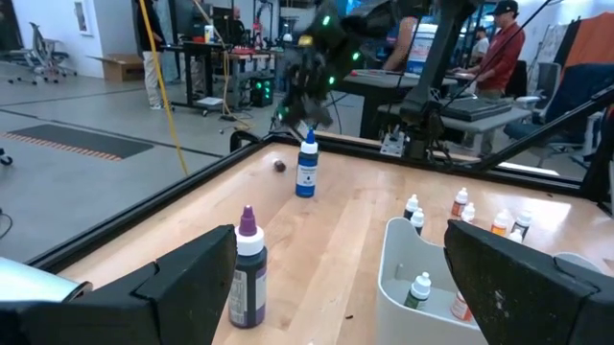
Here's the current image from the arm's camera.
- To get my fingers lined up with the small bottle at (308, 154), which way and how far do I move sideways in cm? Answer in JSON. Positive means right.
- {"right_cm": -1.3}
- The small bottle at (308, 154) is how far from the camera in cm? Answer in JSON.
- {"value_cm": 49.2}
